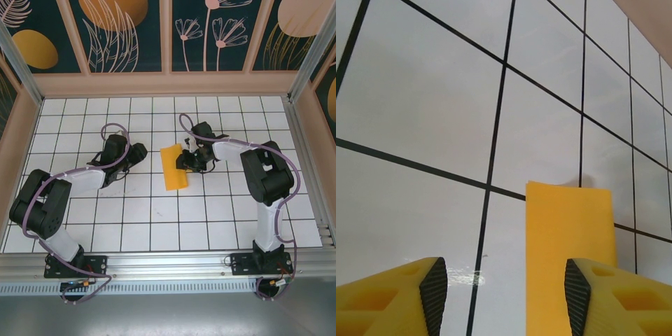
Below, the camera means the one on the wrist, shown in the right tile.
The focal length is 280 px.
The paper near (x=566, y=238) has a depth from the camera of 226 mm.
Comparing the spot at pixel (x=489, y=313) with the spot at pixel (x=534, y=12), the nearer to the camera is the spot at pixel (x=489, y=313).
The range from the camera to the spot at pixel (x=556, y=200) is 226 mm.
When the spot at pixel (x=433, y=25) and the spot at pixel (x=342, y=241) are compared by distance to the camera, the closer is the spot at pixel (x=342, y=241).
